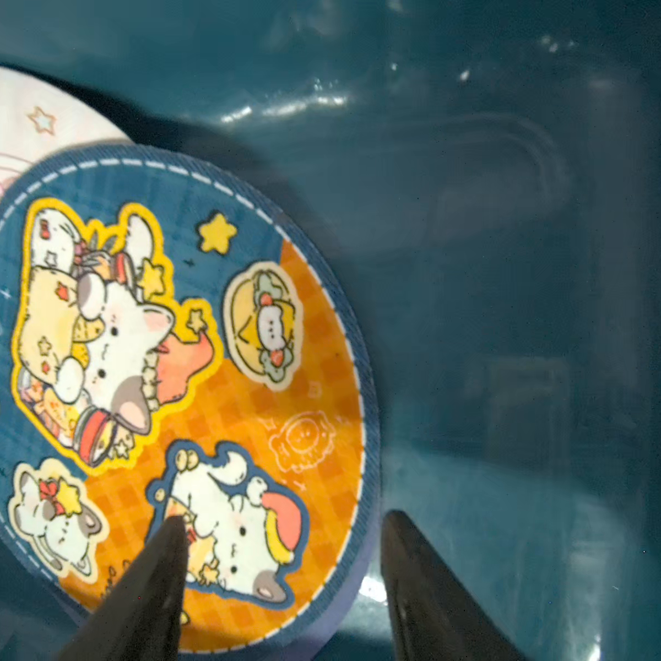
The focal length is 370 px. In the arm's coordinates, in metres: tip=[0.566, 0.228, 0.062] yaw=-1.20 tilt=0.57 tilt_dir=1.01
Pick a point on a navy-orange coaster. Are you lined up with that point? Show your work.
Navy-orange coaster: at (171, 356)
Where the gripper would land: (306, 502)
Gap right in the picture ≈ -0.047 m
Gap up in the picture ≈ 0.040 m
Picture right, in the arm's axes = (cos(yaw), sin(yaw)) = (cos(-1.20), sin(-1.20)) = (0.362, -0.932)
Picture up, in the arm's axes = (-sin(yaw), cos(yaw)) = (0.932, 0.362)
Move = gap right × picture right + gap up × picture up = -0.047 × (0.362, -0.932) + 0.040 × (0.932, 0.362) = (0.020, 0.058) m
New position = tip + move = (0.566, 0.228) + (0.020, 0.058) = (0.586, 0.286) m
Length of the move = √(0.020² + 0.058²) = 0.061 m
Lined up (within 0.02 m)? 0.061 ≥ 0.02, so no
